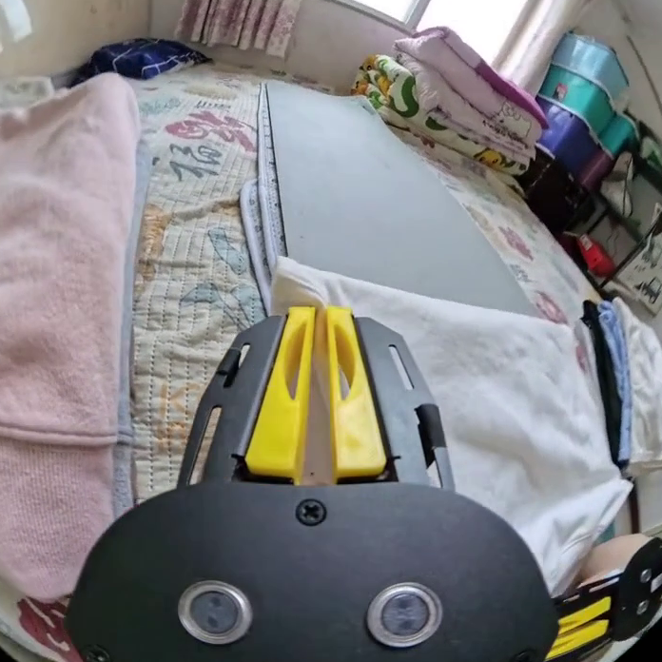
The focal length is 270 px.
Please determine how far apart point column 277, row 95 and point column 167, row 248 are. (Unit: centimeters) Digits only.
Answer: 98.7
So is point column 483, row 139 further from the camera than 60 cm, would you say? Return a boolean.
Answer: true
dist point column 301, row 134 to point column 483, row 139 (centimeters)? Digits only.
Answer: 121.8
